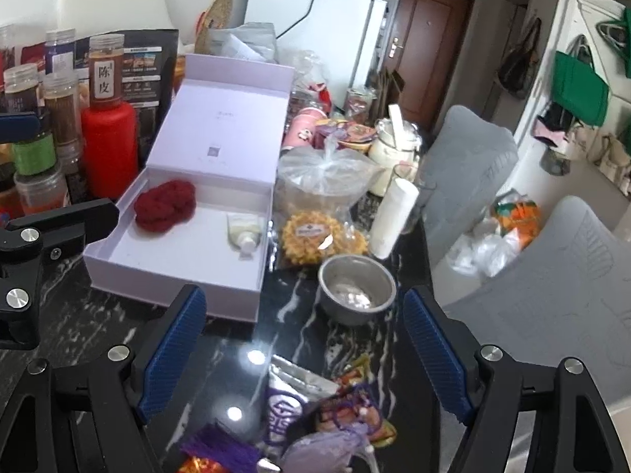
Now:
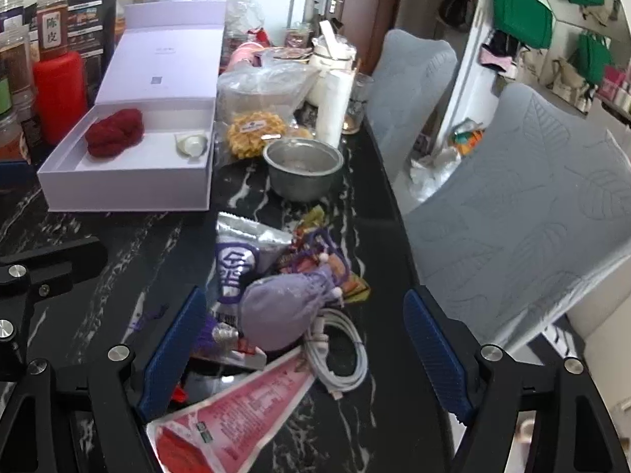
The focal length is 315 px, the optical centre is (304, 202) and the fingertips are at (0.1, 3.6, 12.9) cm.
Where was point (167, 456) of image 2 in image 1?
out of view
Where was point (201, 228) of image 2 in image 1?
[249, 343]
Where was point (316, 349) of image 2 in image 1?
out of view
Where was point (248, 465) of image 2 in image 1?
out of view
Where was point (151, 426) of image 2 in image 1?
out of view
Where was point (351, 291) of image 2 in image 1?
[380, 437]
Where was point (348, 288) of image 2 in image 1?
[378, 436]
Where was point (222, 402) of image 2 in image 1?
out of view
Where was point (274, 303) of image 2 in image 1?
[315, 459]
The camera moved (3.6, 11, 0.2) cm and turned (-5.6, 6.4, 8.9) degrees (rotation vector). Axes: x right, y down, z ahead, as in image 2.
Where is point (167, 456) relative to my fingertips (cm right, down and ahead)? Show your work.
In image 1: out of view, so can't triangulate
Estimated depth ≈ 13.8 cm
Right of the camera ≈ -8.9 cm
Down from the camera ≈ 16.4 cm
From the fingertips = (right, down, depth) − fingertips = (-8.9, 16.4, 13.8) − (0.1, 3.6, 12.9) = (-9.0, 12.8, 0.9) cm
Between the fingers? no
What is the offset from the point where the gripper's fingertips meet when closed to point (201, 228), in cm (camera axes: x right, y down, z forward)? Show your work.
In image 1: (249, 343)
Lens distortion: too large to triangulate
Estimated depth ≈ 33.3 cm
Right of the camera ≈ -11.3 cm
Down from the camera ≈ 2.9 cm
From the fingertips = (right, down, depth) − fingertips = (-11.3, 2.9, 33.3) − (0.1, 3.6, 12.9) = (-11.4, -0.7, 20.4) cm
Between the fingers? no
